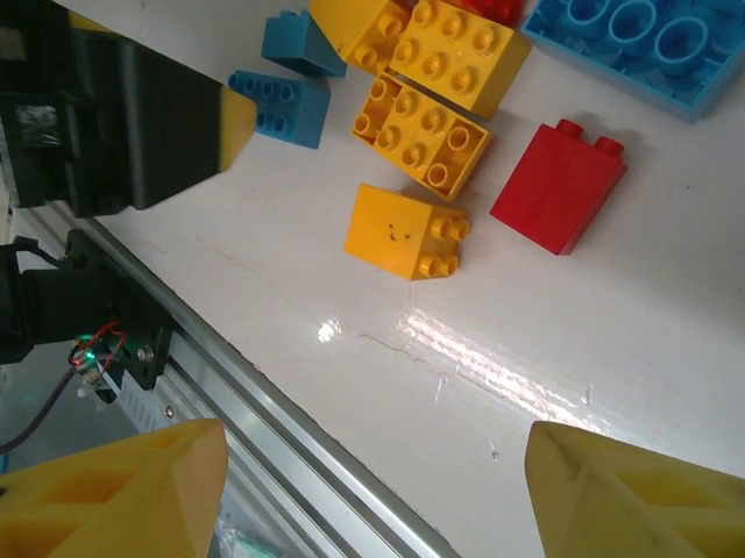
[request] Reading the scene left to right like a line of text, which comes first, the small yellow brick @ (x=402, y=233) or the red brick @ (x=559, y=186)?
A) the red brick B) the small yellow brick
[reply] B) the small yellow brick
[request] If the picture were gradually cropped from its right side, which of the small yellow brick @ (x=402, y=233) or the red brick @ (x=559, y=186) would survive longer?
A) the red brick B) the small yellow brick
[reply] B) the small yellow brick
